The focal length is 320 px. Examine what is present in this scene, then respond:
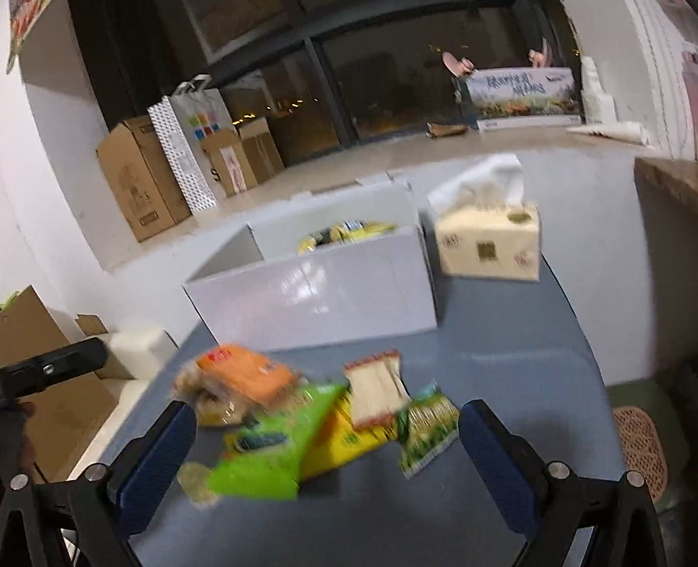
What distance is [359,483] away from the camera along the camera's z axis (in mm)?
208

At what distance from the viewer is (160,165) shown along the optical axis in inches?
31.76

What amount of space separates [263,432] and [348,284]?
0.17 m

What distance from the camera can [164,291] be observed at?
0.77 meters

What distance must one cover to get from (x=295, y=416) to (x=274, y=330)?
0.476ft

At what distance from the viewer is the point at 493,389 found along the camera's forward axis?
0.25m

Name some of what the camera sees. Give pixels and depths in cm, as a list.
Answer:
- tissue pack [488, 240]: 35.2 cm
- white box [320, 302]: 33.8 cm

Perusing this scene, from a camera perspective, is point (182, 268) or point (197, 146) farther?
point (197, 146)

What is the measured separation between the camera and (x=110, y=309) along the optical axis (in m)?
0.90

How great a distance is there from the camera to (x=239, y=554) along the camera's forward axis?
166 mm

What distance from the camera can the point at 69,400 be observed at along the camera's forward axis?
24.02 inches

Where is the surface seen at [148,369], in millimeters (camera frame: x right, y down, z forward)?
(-644, 266, 847)

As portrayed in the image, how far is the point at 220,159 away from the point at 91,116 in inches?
22.63

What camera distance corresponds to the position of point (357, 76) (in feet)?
2.88

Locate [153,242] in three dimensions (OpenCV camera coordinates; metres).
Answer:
(-0.565, -0.131, 0.796)

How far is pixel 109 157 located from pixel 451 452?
3.788 ft

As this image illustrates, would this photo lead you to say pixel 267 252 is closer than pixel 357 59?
Yes
